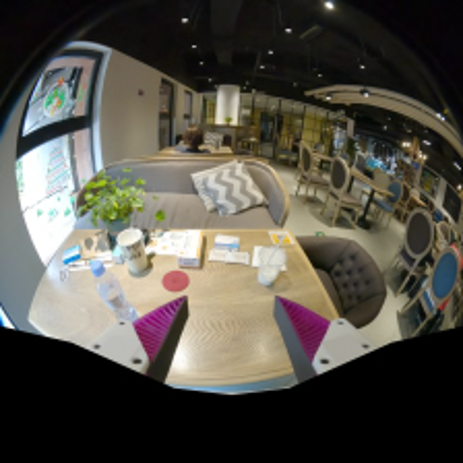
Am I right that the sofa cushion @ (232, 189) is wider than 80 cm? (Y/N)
N

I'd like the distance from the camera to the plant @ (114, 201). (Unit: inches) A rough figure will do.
22 in

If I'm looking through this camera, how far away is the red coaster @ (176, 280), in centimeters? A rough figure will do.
55 cm

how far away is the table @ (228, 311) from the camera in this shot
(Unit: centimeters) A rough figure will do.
48 cm

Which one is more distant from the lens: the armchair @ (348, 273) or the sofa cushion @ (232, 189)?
The sofa cushion

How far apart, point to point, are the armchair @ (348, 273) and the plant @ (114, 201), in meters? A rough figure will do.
1.18 m

